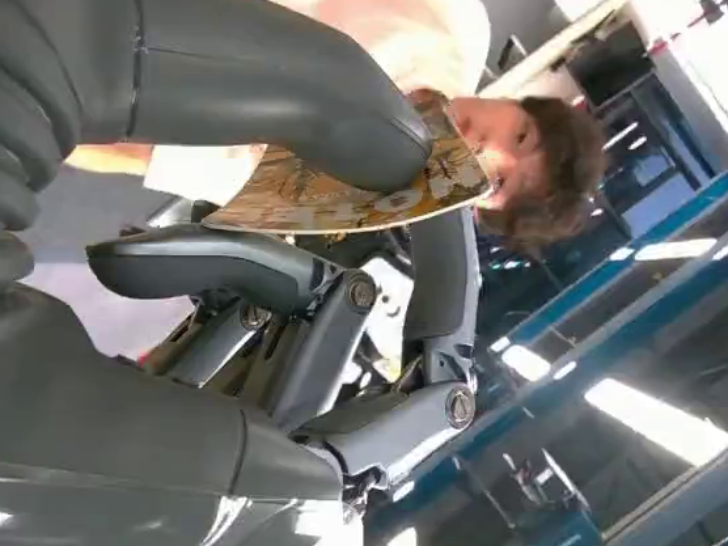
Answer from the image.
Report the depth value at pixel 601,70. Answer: The distance from the camera to pixel 601,70 is 2.89 meters.
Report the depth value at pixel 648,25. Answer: The distance from the camera to pixel 648,25 is 2.84 meters.
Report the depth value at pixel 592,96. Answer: The distance from the camera to pixel 592,96 is 2.89 meters.
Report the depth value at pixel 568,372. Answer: The distance from the camera to pixel 568,372 is 4.13 meters.
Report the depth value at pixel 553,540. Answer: The distance from the camera to pixel 553,540 is 1.98 meters.
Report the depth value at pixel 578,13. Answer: The distance from the camera to pixel 578,13 is 2.56 meters.
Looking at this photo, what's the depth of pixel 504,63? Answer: In camera coordinates, pixel 504,63 has a depth of 2.72 meters.
